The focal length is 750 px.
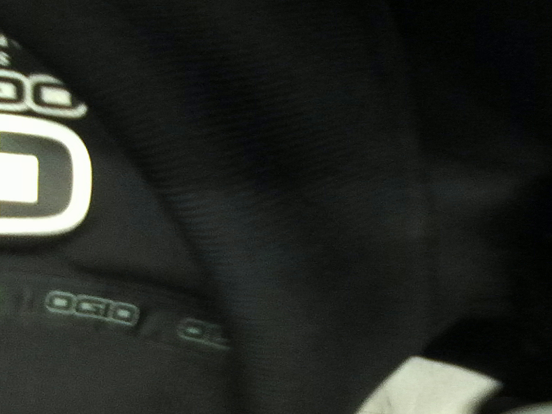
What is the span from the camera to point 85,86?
13.3cm

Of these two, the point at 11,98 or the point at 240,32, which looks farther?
the point at 11,98

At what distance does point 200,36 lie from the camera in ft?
0.416

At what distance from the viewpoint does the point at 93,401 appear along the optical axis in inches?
6.97

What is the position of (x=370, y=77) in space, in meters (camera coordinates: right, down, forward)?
(0.016, -0.022, 0.129)

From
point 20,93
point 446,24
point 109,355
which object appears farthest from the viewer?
point 109,355

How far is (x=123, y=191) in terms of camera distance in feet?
0.527

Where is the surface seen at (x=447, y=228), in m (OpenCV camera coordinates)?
(0.033, 0.004, 0.144)

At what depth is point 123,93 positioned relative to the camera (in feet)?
0.428

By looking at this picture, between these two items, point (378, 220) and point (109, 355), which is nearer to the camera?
point (378, 220)

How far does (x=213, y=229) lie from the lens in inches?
5.34

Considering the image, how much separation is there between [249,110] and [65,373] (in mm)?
83

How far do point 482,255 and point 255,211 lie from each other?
0.047 meters

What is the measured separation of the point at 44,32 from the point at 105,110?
0.016 m

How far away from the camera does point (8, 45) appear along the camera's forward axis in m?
0.147

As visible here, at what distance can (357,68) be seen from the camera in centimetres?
12.8

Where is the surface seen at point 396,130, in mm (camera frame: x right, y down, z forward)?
(21, -13, 133)

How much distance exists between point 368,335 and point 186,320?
47 millimetres

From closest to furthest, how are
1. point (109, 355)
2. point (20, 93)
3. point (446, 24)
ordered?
point (446, 24) < point (20, 93) < point (109, 355)

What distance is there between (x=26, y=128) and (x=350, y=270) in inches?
2.76

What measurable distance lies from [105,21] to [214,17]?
1.8cm

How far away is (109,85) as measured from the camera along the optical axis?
0.428 feet

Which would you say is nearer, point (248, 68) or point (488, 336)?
point (248, 68)
